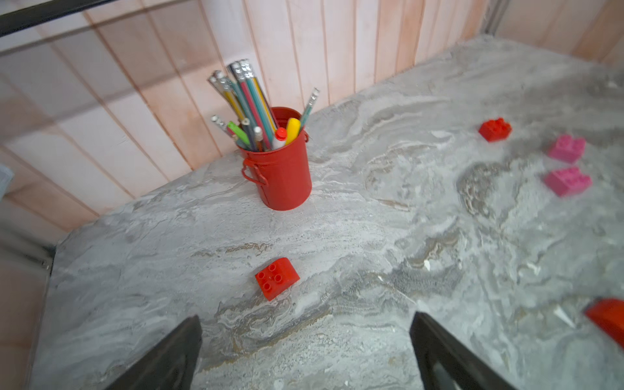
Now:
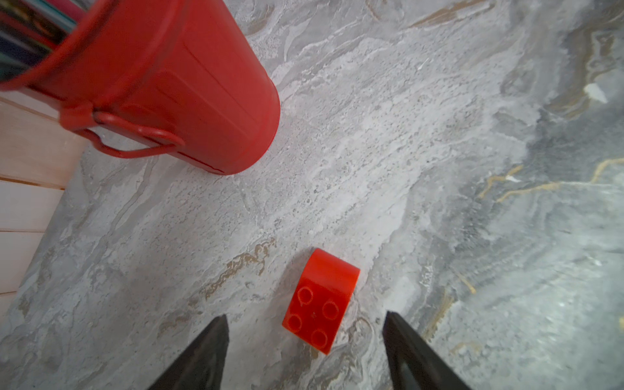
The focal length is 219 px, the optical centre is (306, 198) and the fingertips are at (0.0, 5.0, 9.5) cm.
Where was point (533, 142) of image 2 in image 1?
[395, 269]
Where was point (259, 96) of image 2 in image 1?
[301, 187]
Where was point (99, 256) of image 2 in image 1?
[189, 206]
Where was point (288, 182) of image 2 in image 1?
[293, 226]
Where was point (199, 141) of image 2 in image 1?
[271, 188]
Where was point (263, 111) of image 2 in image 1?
[300, 193]
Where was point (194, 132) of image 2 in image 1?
[272, 185]
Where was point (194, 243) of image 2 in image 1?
[236, 226]
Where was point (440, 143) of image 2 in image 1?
[361, 248]
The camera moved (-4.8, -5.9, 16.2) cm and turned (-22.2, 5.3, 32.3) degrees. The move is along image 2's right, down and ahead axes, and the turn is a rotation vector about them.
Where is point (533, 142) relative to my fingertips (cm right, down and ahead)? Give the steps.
In image 1: (395, 269)
Lens distortion: small
Without the rotation = (395, 269) rotated by (22.2, -5.3, -32.3) degrees = (372, 135)
Disparity in x = 372 - 533 = -161 px
Pixels from centre = 372 - 306 = 66 px
Depth = (focal length * move right - pixels from centre * move ahead) / disparity = (219 * (-4.8) - 66 * 16.2) / (-161) = (-1051.2 - 1069.2) / (-161) = -2120.4 / (-161) = 13.2 cm
Right of the camera ≈ 13.8 cm
Down from the camera ≈ -3.2 cm
Offset = (right, down, depth) - fingertips = (13.8, -3.2, 13.2) - (0.0, 5.0, 9.5) = (13.8, -8.2, 3.7) cm
Between the fingers? no
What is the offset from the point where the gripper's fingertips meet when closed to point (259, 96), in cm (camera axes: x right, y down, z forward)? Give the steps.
In image 1: (301, 187)
Lens distortion: small, but non-square pixels can throw off triangulation
Estimated depth ≈ 14.0 cm
Right of the camera ≈ -3.0 cm
Down from the camera ≈ -6.1 cm
Offset = (right, down, depth) - fingertips = (-3.0, -6.1, 14.0) - (0.0, 5.0, 9.5) = (-3.0, -11.1, 4.5) cm
Between the fingers? no
